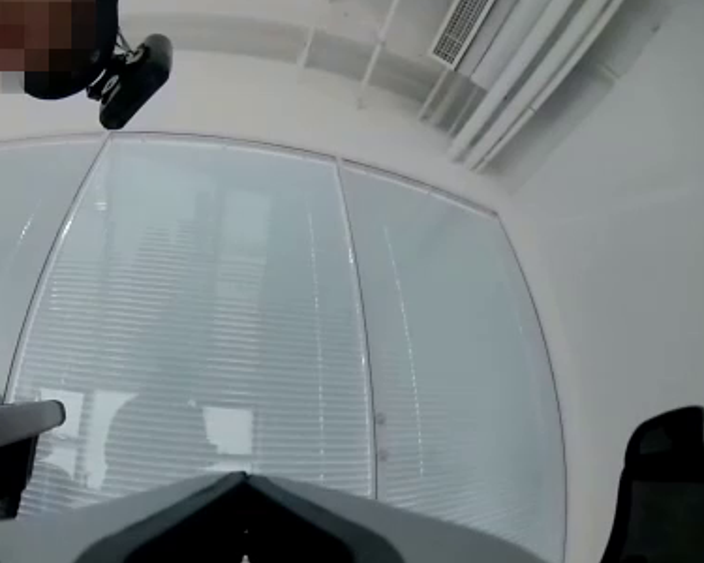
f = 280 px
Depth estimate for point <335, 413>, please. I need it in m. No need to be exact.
0.78
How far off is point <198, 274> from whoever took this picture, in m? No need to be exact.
0.80
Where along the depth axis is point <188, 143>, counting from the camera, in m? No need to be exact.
1.09
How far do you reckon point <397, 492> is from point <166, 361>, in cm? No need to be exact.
79
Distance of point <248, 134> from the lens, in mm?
1253
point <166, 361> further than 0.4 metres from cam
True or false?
True
